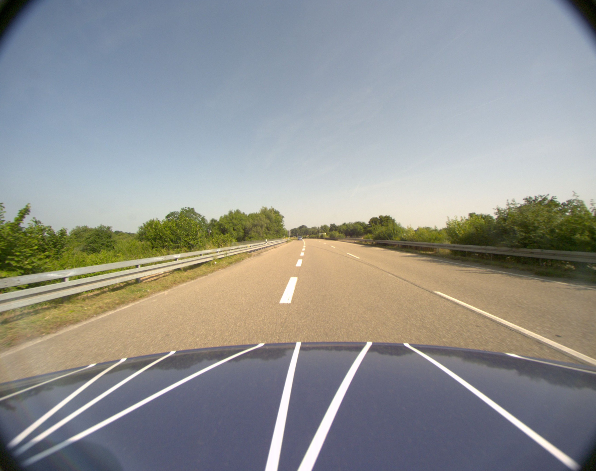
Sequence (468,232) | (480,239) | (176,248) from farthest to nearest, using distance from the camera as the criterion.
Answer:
1. (176,248)
2. (468,232)
3. (480,239)

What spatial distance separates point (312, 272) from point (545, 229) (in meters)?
8.66

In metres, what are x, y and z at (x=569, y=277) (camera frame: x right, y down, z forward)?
(8.60, 1.25, 6.67)

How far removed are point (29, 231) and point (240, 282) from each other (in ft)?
24.9

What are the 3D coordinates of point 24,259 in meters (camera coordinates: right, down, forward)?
(-7.57, 0.60, 5.77)

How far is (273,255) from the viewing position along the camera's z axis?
1889 centimetres

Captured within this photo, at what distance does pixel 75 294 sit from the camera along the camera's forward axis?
4762 millimetres

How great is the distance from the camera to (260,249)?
24060 mm

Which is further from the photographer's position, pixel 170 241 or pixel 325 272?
pixel 170 241

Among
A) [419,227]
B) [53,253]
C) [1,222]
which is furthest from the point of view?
[419,227]

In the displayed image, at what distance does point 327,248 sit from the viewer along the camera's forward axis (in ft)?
81.6

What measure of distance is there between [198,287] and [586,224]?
12719 millimetres

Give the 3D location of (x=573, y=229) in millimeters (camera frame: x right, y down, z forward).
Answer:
(8865, -256, 6770)

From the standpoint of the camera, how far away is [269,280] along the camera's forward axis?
7.97 meters

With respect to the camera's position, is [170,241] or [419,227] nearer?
[170,241]

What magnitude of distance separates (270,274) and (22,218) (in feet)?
24.8

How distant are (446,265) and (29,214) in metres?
15.4

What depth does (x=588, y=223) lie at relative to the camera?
6174mm

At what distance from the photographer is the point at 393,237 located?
70.0 feet

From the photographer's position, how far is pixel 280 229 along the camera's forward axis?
6383 cm

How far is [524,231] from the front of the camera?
796cm

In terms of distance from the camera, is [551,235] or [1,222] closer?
[1,222]

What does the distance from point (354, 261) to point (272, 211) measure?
2374 inches
